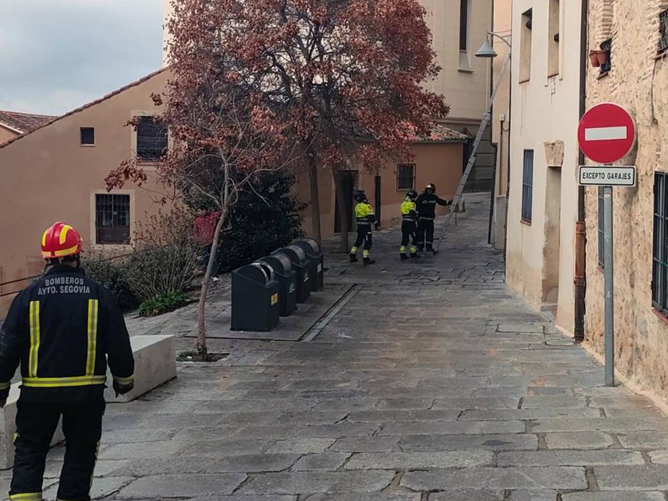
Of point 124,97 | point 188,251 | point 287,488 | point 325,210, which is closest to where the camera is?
point 287,488

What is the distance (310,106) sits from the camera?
750 inches

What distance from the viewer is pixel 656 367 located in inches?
344

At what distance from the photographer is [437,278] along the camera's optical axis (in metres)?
19.5

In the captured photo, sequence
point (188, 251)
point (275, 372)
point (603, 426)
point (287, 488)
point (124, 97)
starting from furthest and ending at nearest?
point (124, 97), point (188, 251), point (275, 372), point (603, 426), point (287, 488)

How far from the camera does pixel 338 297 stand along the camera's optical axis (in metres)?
17.0

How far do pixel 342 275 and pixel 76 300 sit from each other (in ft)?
48.0

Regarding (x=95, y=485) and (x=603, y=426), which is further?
(x=603, y=426)

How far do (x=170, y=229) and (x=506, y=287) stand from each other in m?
7.02

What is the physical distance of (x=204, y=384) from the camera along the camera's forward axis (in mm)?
10285

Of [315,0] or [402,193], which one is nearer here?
[315,0]

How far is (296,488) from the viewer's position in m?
6.24

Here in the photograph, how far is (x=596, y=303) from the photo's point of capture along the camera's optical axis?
1139 centimetres

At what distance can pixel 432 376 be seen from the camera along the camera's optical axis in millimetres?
10424

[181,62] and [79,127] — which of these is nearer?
[181,62]

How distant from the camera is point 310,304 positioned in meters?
16.2

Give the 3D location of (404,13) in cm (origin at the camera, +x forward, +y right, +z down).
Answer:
(1893, 139, -468)

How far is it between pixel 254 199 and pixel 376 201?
9.80m

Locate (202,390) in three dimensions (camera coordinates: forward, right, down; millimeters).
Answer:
(9965, -1369, 1456)

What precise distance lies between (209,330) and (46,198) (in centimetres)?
1154

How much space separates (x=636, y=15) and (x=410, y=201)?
1245 cm

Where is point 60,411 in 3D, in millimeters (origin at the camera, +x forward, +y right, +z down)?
(5327, -1523, 899)

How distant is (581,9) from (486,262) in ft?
34.6
